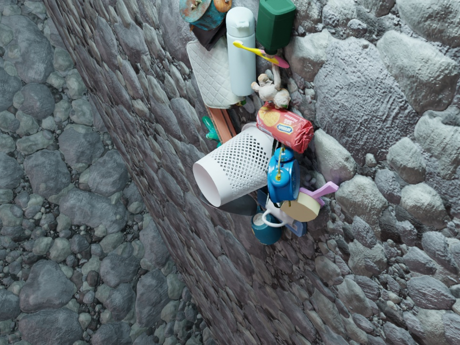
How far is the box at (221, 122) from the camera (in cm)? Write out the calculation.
Edges: (208, 106), (223, 143)
Real size across the view ~ 11.5 cm
Size in the image = sqrt((223 - 208)**2 + (143 - 106)**2) = 40 px
Focal length ~ 440 px
Distance = focal length * real size / size in the image = 440 * 11.5 / 40 = 126.5 cm
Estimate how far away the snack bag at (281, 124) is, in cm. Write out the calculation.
Edges: (258, 110), (311, 140)
Real size across the view ~ 14.3 cm
Size in the image = sqrt((311 - 258)**2 + (140 - 110)**2) = 61 px
Distance = focal length * real size / size in the image = 440 * 14.3 / 61 = 103.1 cm
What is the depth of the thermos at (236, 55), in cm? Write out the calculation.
Edges: (239, 6), (243, 96)
Real size across the view ~ 21.4 cm
Size in the image = sqrt((243 - 239)**2 + (96 - 6)**2) = 90 px
Distance = focal length * real size / size in the image = 440 * 21.4 / 90 = 104.6 cm
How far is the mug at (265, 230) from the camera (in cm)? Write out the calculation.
Edges: (251, 219), (280, 237)
Real size across the view ~ 10.8 cm
Size in the image = sqrt((280 - 251)**2 + (237 - 219)**2) = 34 px
Distance = focal length * real size / size in the image = 440 * 10.8 / 34 = 139.8 cm
